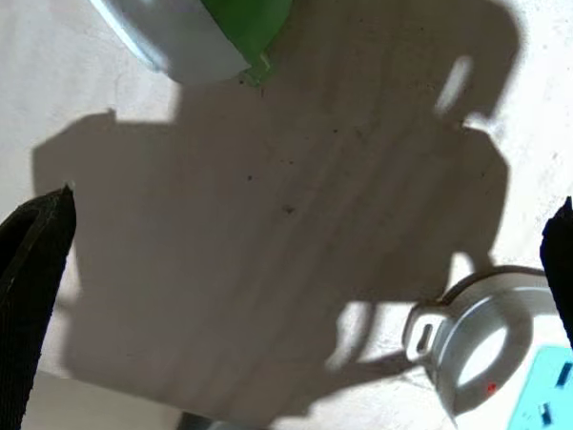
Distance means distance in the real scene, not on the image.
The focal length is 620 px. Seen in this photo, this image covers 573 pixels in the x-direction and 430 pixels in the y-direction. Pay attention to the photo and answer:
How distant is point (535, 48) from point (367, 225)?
0.222ft

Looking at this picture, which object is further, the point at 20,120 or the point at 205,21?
the point at 20,120

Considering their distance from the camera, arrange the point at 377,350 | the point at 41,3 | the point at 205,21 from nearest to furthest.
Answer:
the point at 205,21 < the point at 41,3 < the point at 377,350

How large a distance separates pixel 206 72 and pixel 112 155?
0.060 meters

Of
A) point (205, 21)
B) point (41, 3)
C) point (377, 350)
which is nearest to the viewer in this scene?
point (205, 21)

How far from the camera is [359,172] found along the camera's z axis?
0.611 feet

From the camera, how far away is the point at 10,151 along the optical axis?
0.597 ft

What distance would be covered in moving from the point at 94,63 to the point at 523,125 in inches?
4.81

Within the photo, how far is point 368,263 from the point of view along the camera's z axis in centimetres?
19.7

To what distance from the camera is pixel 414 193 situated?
189mm

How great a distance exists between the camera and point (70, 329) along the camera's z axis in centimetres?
20.5

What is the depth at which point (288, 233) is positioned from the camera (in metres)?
0.193

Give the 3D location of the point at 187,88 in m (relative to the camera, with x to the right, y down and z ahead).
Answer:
(-0.028, -0.035, 0.175)

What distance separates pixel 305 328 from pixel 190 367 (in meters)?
0.043

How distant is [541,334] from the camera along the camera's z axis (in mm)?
171

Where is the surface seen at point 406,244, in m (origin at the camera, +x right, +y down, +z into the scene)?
(0.037, 0.010, 0.195)

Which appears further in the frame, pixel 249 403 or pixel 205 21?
pixel 249 403

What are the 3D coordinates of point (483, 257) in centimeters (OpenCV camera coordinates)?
(6.2, 1.4, 19.6)

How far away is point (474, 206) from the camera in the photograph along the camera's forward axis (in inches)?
7.49

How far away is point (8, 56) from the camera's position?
171mm

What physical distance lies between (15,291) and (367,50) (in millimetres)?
116

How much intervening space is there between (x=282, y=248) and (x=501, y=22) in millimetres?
89

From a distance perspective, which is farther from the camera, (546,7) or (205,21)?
(546,7)
